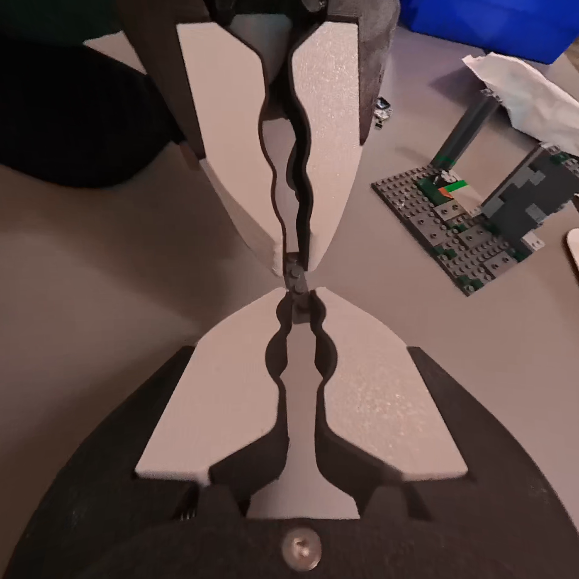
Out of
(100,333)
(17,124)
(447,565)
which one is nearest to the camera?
(447,565)

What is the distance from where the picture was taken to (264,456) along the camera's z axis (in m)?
0.07

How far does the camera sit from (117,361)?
0.602 feet

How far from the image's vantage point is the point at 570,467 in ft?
0.67

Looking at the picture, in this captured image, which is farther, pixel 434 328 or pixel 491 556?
pixel 434 328

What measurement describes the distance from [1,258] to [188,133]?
6.14 inches

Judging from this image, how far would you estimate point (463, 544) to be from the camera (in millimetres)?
46

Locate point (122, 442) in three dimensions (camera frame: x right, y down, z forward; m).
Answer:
(-0.034, 0.032, 0.068)

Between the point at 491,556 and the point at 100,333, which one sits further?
the point at 100,333

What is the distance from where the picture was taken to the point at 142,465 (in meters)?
0.06

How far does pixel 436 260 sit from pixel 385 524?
256 millimetres

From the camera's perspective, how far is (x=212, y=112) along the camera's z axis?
4.90 inches

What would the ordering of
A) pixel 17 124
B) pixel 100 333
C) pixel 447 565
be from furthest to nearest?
pixel 17 124, pixel 100 333, pixel 447 565

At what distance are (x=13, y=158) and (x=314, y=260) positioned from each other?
21.6cm

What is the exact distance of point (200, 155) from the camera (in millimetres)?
126

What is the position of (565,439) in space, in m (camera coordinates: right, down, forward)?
(0.187, 0.102, 0.212)

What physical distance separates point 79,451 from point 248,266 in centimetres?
17.4

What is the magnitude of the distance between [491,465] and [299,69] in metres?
0.14

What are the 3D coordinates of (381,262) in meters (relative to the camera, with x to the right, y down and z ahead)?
(0.072, -0.020, 0.261)

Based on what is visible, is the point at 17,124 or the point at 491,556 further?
the point at 17,124

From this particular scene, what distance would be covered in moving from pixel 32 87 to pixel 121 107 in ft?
0.19

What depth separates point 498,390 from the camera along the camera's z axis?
222mm

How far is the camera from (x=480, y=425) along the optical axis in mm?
69
